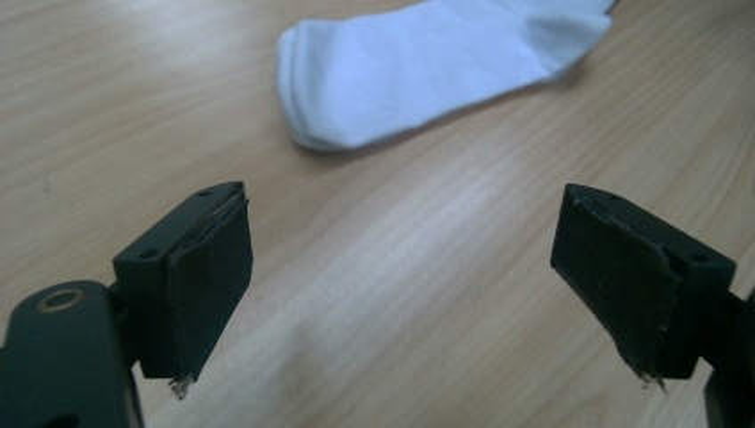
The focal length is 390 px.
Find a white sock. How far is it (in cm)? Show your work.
Pixel: (378, 72)
Endpoints: (281, 92), (595, 42)
Size in the image = √((595 − 281)² + (92 − 42)²) = 318 px
True size ≈ 16.9 cm
Depth = focal length × true size / size in the image = 390 × 16.9 / 318 = 20.7 cm
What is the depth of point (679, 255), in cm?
6.8
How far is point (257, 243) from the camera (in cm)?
16.0
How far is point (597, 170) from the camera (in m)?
0.189
